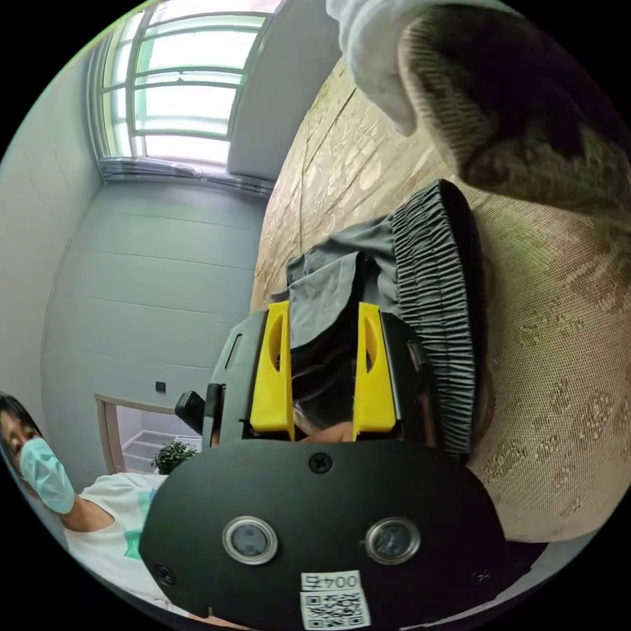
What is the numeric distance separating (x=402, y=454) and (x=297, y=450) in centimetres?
3.0

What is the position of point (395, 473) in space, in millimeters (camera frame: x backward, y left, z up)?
(-41, -21, -43)

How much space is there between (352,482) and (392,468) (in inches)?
0.46

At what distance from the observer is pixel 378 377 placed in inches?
2.91

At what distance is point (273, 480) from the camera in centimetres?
4.1

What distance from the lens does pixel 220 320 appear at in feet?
6.56

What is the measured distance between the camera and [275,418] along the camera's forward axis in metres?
0.06

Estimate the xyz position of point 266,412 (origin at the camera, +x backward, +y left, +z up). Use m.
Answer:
(-0.065, 0.018, -0.034)

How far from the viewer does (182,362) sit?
5.773 feet

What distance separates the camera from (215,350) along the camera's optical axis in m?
1.94

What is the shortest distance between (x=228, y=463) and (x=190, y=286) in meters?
2.27

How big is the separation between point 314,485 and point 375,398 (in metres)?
0.04

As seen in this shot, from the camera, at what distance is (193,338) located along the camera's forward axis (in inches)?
72.61

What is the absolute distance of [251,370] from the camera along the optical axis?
0.08 meters

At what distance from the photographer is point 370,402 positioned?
66 mm

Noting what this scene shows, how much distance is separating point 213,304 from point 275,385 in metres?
2.20

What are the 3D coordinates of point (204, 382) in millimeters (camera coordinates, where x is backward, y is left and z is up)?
(-1827, 1162, -691)

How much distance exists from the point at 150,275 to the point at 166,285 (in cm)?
21.6
